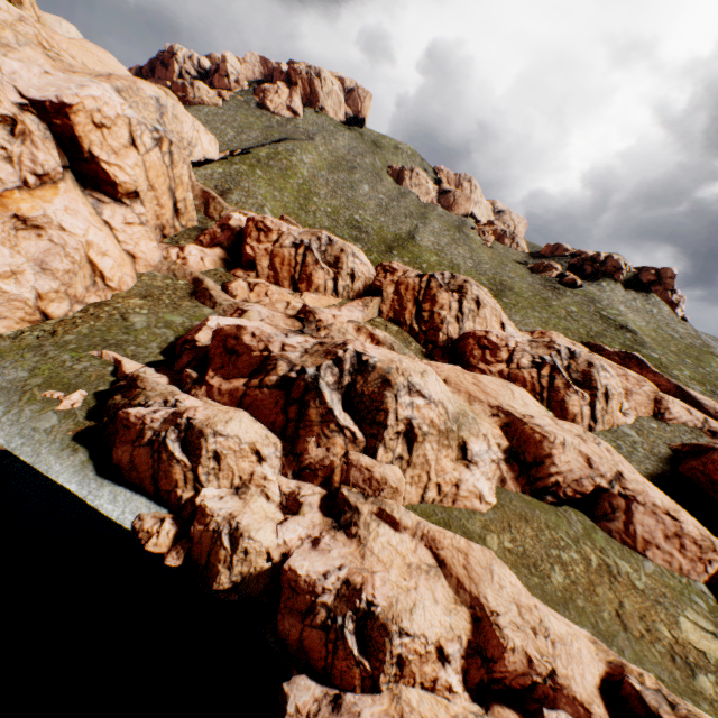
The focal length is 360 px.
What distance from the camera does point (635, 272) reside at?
260ft

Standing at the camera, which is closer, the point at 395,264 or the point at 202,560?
the point at 202,560

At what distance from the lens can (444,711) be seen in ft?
43.9

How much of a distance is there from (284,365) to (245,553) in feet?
34.2

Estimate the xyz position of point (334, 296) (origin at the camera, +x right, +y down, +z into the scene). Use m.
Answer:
(-3.00, -7.73, 44.59)

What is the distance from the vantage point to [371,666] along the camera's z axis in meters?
13.4

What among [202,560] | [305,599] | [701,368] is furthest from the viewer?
[701,368]

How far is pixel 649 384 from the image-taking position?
41781mm

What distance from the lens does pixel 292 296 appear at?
1591 inches

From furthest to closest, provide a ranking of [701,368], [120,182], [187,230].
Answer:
[701,368]
[187,230]
[120,182]

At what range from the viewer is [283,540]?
1688cm

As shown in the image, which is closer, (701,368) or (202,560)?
(202,560)

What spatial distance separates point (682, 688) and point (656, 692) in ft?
17.4

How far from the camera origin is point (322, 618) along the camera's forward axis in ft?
46.2

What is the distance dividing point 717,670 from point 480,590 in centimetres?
1350

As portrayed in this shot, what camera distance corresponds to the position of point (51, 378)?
22.6 meters

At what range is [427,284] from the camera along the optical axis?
44.5m

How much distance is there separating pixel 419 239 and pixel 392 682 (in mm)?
69795

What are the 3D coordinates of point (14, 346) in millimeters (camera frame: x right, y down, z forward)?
(-23303, -871, 24250)

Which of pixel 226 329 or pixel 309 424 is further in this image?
pixel 226 329

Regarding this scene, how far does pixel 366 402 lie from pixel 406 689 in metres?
12.8

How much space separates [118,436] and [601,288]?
85.3 metres

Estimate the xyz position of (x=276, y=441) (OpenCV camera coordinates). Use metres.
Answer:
(-4.69, 4.69, 20.42)
